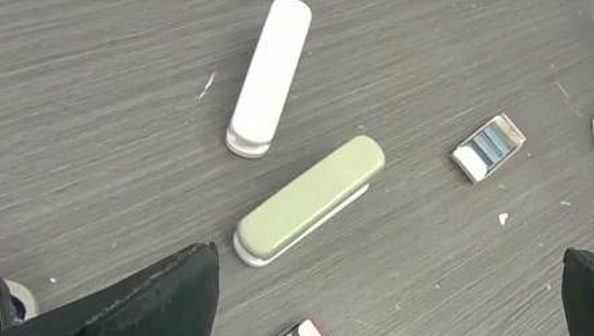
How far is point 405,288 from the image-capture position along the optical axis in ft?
1.304

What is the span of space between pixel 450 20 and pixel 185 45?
0.227m

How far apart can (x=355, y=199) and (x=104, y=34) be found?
20.4cm

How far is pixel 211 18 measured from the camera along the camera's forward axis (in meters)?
0.449

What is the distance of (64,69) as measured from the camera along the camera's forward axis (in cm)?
40.8

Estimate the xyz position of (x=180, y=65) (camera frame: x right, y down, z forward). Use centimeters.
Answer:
(-7.9, -7.1, 42.8)

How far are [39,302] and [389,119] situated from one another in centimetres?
26.1

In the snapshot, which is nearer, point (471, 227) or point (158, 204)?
point (158, 204)

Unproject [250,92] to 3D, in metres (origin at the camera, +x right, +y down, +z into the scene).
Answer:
(-0.028, -0.048, 0.383)

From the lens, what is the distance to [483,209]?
435 mm

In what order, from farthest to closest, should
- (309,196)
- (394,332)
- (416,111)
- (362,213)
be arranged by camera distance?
1. (416,111)
2. (362,213)
3. (394,332)
4. (309,196)

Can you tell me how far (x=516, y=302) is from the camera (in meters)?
0.410

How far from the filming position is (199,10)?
44.9cm

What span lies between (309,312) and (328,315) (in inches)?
0.49

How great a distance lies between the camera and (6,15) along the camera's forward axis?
1.359 feet

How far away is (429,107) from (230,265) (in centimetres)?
20.3

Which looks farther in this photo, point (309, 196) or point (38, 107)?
point (38, 107)

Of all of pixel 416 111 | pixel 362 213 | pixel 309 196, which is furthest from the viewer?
pixel 416 111

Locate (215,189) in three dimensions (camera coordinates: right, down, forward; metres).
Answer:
(-0.051, 0.014, 0.397)

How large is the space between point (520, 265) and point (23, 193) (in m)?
0.337

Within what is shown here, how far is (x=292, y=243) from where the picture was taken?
0.374 m

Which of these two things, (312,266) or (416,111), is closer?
(312,266)

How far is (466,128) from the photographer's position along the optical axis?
463 millimetres
